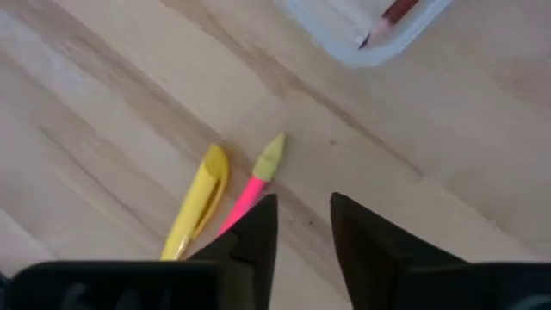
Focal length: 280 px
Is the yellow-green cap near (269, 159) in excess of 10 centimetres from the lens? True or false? true
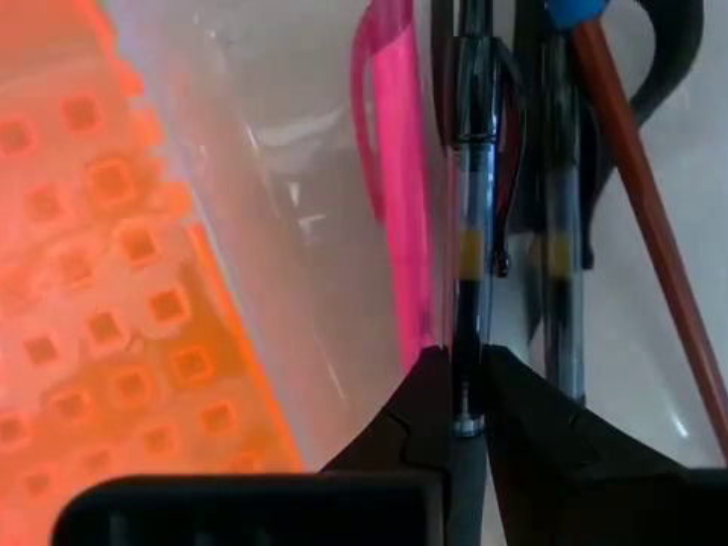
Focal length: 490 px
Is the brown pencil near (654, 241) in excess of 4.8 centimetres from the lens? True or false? true
